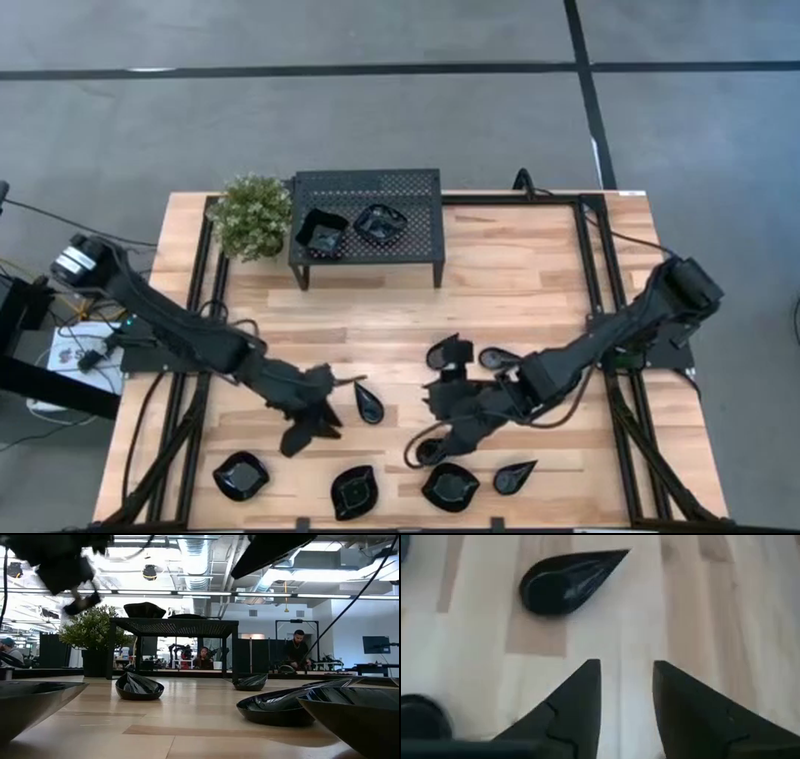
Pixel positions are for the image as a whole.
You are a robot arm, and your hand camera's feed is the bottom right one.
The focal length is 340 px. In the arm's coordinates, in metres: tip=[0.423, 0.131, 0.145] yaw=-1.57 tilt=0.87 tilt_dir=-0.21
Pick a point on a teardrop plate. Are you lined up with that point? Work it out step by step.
Teardrop plate: at (566, 582)
Spot straight below the gripper: (564, 736)
Gap right in the image ≈ -0.007 m
Gap up in the image ≈ 0.115 m
Image right, in the arm's axes = (cos(yaw), sin(yaw)) = (cos(-1.57), sin(-1.57)) = (0.001, -1.000)
Image up, in the arm's axes = (-sin(yaw), cos(yaw)) = (1.000, 0.001)
Move = gap right * image right + gap up * image up = -0.007 * (0.001, -1.000) + 0.115 * (1.000, 0.001) = (0.115, 0.007) m
Target = tip + move = (0.423, 0.131) + (0.115, 0.007) = (0.538, 0.138) m
Length of the move = sqrt(0.115^2 + 0.007^2) = 0.115 m
Lined up (within 0.02 m)? 0.115 >= 0.02, so no
